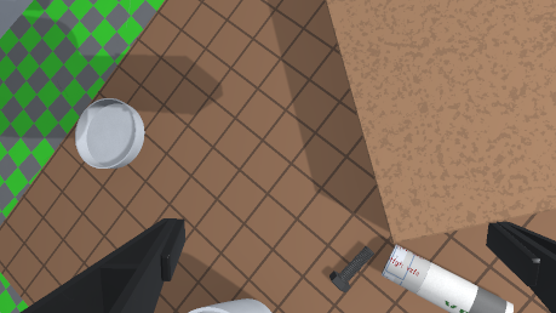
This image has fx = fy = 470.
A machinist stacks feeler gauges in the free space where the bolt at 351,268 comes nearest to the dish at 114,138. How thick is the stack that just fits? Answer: 17 centimetres
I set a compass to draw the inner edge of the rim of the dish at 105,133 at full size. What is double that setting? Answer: 5 centimetres
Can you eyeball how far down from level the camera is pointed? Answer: 74 degrees
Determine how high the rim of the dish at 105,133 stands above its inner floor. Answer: 1 centimetre
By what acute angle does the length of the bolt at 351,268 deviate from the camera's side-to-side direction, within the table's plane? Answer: 47 degrees
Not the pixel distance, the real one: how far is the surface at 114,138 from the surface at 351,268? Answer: 20 centimetres
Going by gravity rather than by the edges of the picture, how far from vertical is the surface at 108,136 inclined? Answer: 90 degrees
